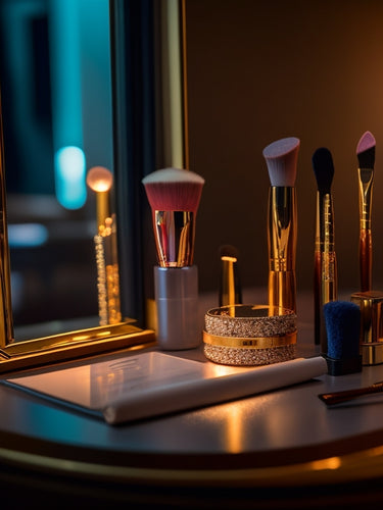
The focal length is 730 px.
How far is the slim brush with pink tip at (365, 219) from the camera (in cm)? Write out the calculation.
Edges: (365, 131), (365, 292)
Physical span across the line of sight ≈ 20.3 cm
Span in pixels = 292 − 131 = 161 px
Distance = focal length × physical span ÷ span in pixels = 730 × 20.3 ÷ 161 = 92.0 cm
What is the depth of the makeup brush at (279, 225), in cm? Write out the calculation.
Edges: (281, 138), (276, 309)
Physical span across the line of sight ≈ 21.3 cm
Span in pixels = √((281 − 276)² + (309 − 138)²) = 171 px
Distance = focal length × physical span ÷ span in pixels = 730 × 21.3 ÷ 171 = 90.9 cm
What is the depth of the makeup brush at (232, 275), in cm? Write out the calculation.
Edges: (229, 245), (228, 305)
Physical span across the line of sight ≈ 8.0 cm
Span in pixels = √((229 − 228)² + (305 − 245)²) = 60 px
Distance = focal length × physical span ÷ span in pixels = 730 × 8.0 ÷ 60 = 97.3 cm
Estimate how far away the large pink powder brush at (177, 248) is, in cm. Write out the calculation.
Edges: (174, 168), (174, 350)
Physical span across the line of sight ≈ 22.1 cm
Span in pixels = 350 − 168 = 182 px
Distance = focal length × physical span ÷ span in pixels = 730 × 22.1 ÷ 182 = 88.6 cm
